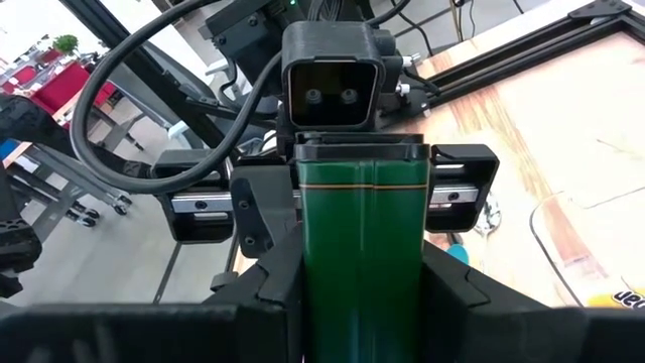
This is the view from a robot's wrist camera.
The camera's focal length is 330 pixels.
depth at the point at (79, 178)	289.2 cm.
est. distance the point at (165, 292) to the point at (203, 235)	216.0 cm.
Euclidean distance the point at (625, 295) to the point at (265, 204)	30.8 cm.
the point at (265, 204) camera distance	15.2 cm.
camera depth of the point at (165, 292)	203.6 cm.
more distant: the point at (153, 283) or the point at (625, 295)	The point at (153, 283).
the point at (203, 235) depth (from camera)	19.1 cm.
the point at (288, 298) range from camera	6.3 cm.
